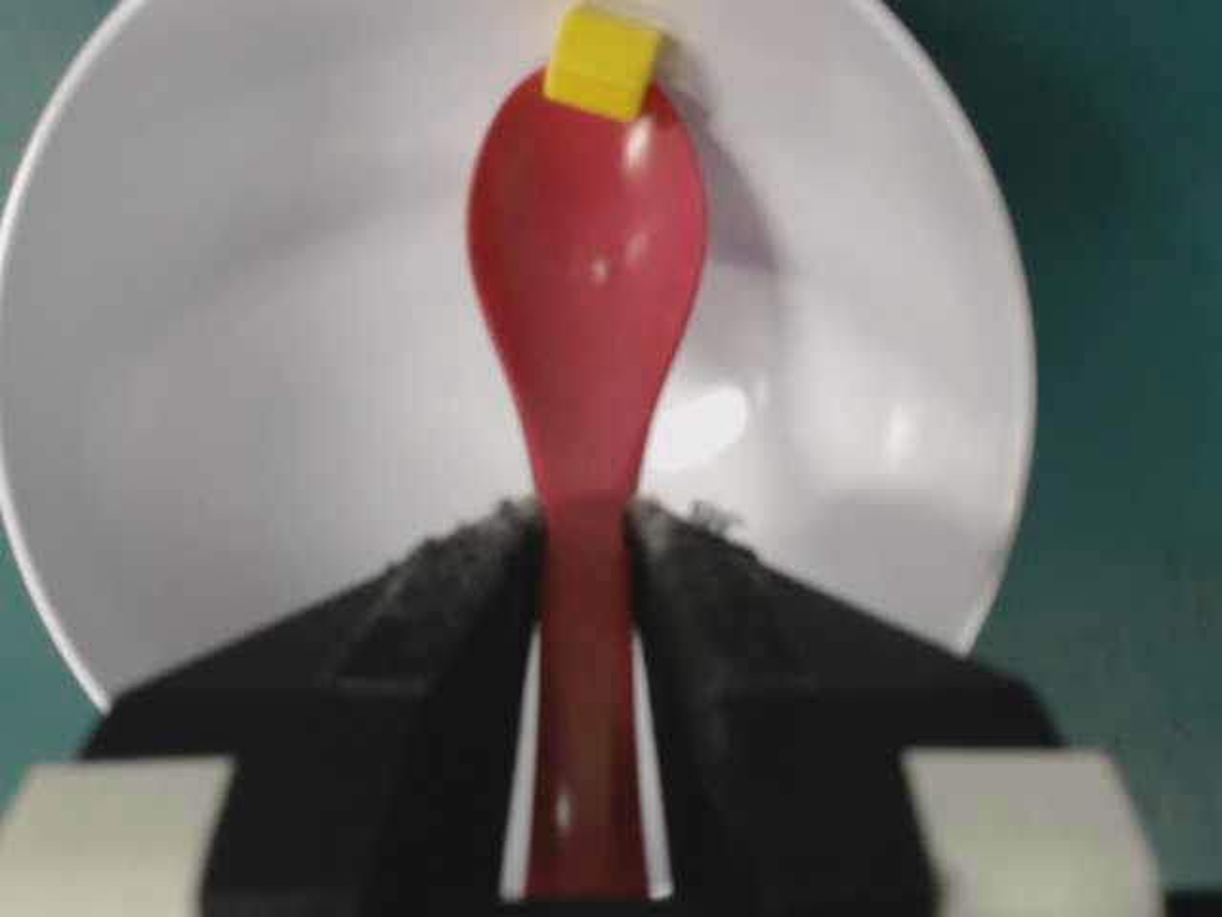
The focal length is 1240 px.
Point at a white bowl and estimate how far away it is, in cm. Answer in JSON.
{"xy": [256, 400], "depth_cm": 21.6}
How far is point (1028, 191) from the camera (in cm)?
21.9
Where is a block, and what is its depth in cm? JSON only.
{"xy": [600, 67], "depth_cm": 18.3}
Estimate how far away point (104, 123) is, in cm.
17.9
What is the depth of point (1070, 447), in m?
0.227
